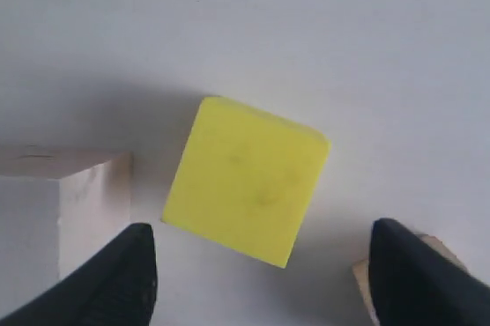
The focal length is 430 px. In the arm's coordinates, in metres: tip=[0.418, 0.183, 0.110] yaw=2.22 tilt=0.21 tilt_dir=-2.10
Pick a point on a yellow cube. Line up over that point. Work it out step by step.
Yellow cube: at (250, 167)
Going straight down, the gripper lands at: (271, 183)
Error right in the image ≈ -0.010 m
Error up in the image ≈ 0.006 m
Image right, in the arm's axes = (cos(yaw), sin(yaw)) = (cos(2.22), sin(2.22)) = (-0.605, 0.797)
Image up, in the arm's axes = (-sin(yaw), cos(yaw)) = (-0.797, -0.605)
Move = error right × image right + error up × image up = -0.010 × (-0.605, 0.797) + 0.006 × (-0.797, -0.605) = (0.001, -0.012) m
Target = tip + move = (0.418, 0.183) + (0.001, -0.012) = (0.419, 0.171) m
Distance to move = √(0.001² + (-0.012)²) = 0.012 m
Lined up before moving (within 0.02 m)? 0.012 < 0.02, so yes
